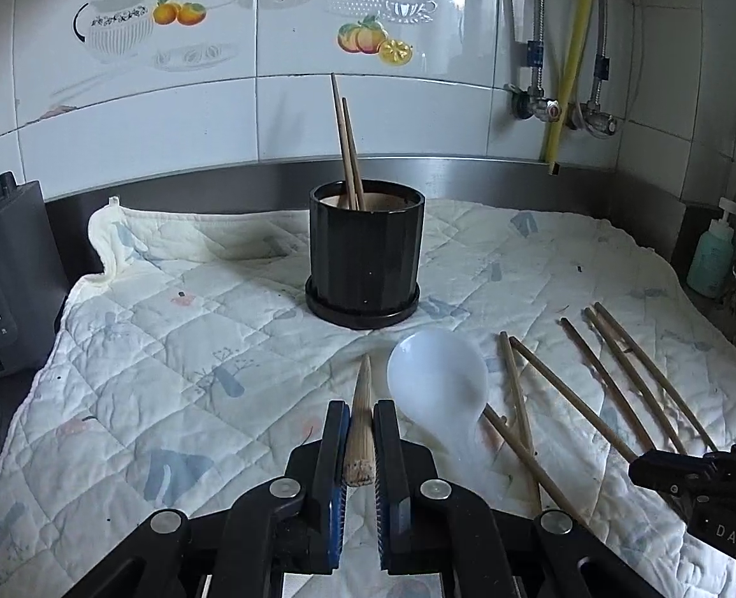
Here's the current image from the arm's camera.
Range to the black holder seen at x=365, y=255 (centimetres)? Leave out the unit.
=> 32.7
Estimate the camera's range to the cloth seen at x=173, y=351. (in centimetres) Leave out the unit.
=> 31.2
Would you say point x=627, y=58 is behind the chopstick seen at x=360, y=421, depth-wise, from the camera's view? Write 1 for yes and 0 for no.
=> 1
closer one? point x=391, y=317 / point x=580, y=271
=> point x=391, y=317
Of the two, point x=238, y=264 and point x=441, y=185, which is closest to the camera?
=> point x=238, y=264
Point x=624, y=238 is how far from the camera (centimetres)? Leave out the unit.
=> 55.5
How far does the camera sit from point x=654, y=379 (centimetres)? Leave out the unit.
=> 29.1
